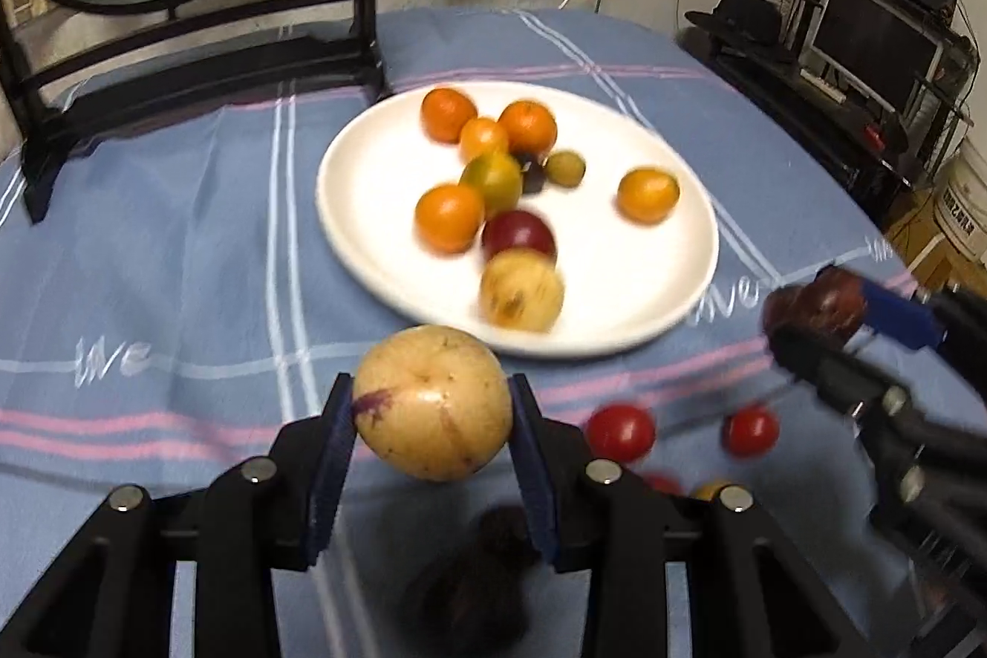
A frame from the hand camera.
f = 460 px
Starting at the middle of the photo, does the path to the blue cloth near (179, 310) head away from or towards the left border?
Towards.

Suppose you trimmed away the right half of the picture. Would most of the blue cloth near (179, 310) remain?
Yes.

